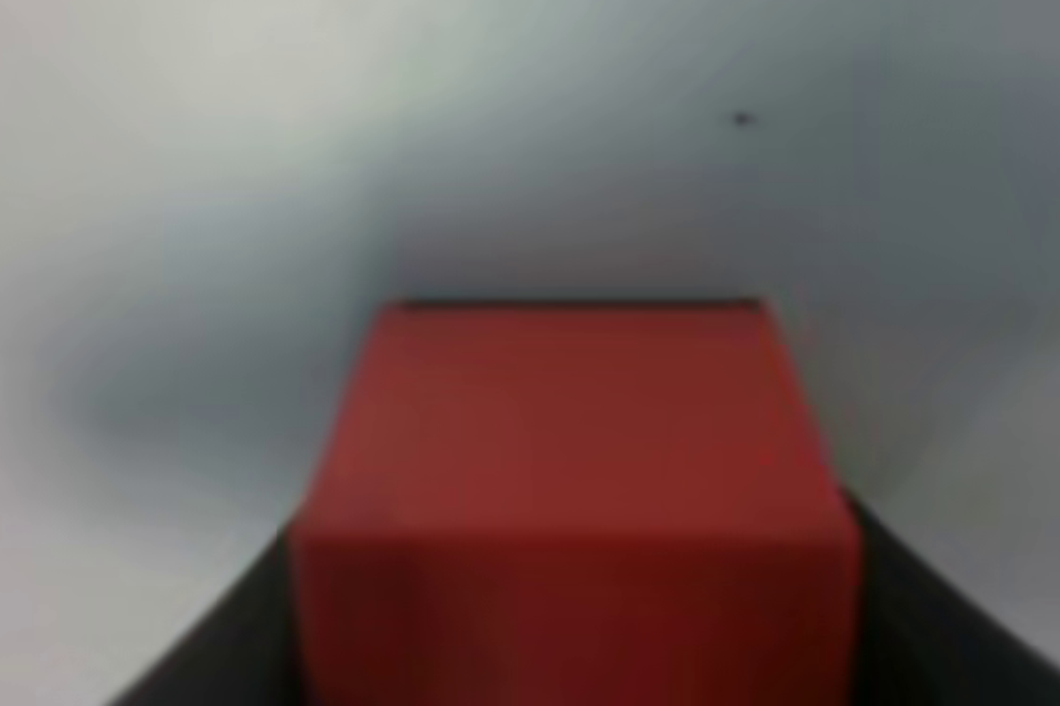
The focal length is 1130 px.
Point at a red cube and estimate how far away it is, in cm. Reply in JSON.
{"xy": [575, 482], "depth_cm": 9.9}
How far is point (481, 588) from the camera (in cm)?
9.5
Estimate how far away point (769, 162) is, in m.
0.11
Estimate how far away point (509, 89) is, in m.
0.11
